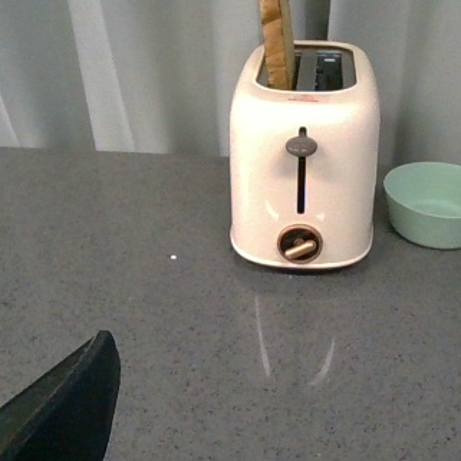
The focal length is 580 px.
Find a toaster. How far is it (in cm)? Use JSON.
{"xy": [302, 154], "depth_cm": 44.5}
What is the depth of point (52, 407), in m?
0.078
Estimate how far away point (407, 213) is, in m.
0.561
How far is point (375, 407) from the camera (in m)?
0.403
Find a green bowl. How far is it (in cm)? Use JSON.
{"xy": [453, 220], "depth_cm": 54.4}
